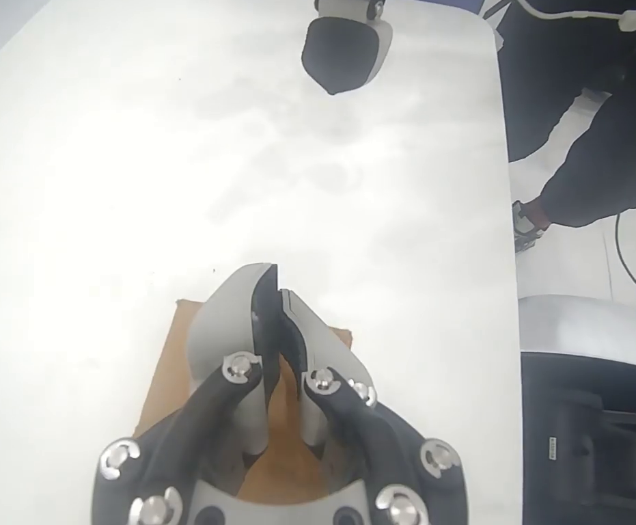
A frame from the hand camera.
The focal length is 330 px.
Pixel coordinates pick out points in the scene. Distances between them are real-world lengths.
Between pixel 48,19 and pixel 1,207, the distance is 31 cm.
From the lens, pixel 462,348 is about 24 cm away.
Pixel 318,219 is more remote from the camera than pixel 173,433 by 21 cm.
From the camera's viewpoint, the closer of pixel 48,19 and pixel 15,292 is pixel 15,292.
Pixel 415,43 is at a depth of 41 cm.
From the lens, pixel 1,207 is about 26 cm away.
